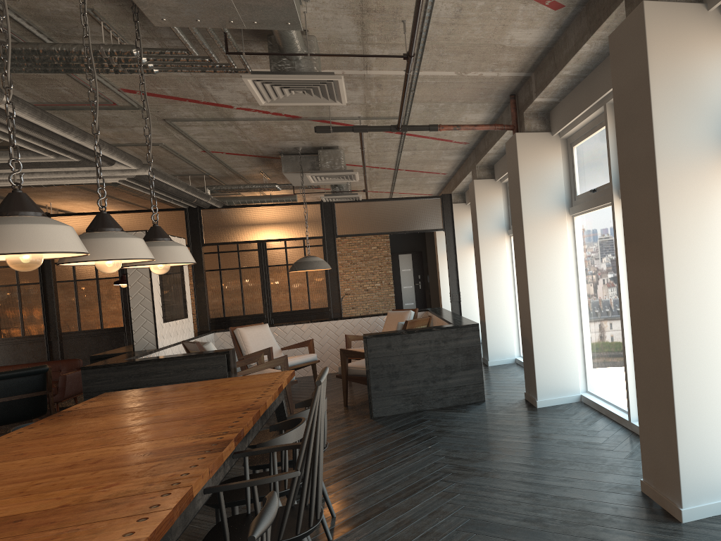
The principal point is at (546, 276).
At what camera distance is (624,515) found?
314 cm

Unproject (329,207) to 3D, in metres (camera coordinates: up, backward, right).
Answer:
(1.14, -9.68, -3.58)

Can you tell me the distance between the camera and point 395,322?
8.49 metres

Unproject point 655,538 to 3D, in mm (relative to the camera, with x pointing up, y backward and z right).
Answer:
(-1281, -2865, 537)

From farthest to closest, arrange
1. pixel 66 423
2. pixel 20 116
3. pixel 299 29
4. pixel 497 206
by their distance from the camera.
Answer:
pixel 497 206 → pixel 20 116 → pixel 299 29 → pixel 66 423

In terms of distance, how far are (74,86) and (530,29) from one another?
366cm

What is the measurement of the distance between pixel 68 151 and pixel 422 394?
12.8ft

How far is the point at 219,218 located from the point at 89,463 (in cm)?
804

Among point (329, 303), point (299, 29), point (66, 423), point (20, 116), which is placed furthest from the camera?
point (329, 303)

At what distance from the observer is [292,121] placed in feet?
20.2

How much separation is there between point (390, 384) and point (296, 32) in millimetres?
3467

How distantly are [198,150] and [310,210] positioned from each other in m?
2.62

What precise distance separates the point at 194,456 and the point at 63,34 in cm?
326

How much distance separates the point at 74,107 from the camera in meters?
5.11

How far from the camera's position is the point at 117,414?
3.06 meters

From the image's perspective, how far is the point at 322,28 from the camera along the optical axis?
3965 mm

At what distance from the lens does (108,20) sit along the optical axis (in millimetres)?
3592

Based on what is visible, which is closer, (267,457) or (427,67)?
(267,457)

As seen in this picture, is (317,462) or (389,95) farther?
(389,95)

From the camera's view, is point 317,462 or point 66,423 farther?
point 66,423

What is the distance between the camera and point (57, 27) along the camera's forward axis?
364cm

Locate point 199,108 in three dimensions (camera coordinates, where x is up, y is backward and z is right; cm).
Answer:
(156, -547, -324)

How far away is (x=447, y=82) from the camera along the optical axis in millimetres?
5296
